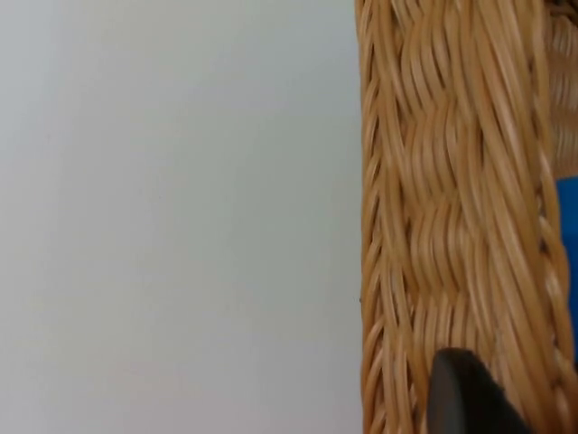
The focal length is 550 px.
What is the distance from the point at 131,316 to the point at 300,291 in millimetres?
77

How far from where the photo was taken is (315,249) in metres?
0.27

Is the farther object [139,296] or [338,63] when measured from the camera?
[338,63]

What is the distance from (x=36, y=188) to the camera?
0.21m

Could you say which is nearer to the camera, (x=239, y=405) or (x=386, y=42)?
(x=386, y=42)

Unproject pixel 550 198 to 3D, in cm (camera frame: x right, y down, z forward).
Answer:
(5.4, -0.6, 11.7)

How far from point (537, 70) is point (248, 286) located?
0.16 m

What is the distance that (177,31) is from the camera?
9.88 inches

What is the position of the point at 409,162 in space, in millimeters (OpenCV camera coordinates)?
(32, -18, 152)

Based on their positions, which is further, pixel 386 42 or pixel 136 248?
pixel 136 248

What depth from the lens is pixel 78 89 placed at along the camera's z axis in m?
0.23

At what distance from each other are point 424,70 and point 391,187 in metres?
0.03

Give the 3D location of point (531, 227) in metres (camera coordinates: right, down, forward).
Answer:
(0.049, 0.000, 0.114)

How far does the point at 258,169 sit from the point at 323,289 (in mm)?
65

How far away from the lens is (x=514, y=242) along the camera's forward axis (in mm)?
114

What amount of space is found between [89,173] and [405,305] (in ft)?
0.46

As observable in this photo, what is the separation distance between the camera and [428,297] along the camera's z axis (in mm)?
140

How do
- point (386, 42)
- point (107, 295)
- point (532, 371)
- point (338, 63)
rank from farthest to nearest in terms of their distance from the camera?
point (338, 63)
point (107, 295)
point (386, 42)
point (532, 371)

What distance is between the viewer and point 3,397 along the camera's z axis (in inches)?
7.81

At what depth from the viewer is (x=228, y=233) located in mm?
246

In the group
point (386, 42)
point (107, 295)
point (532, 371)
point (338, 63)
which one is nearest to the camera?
point (532, 371)

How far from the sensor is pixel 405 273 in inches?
5.87
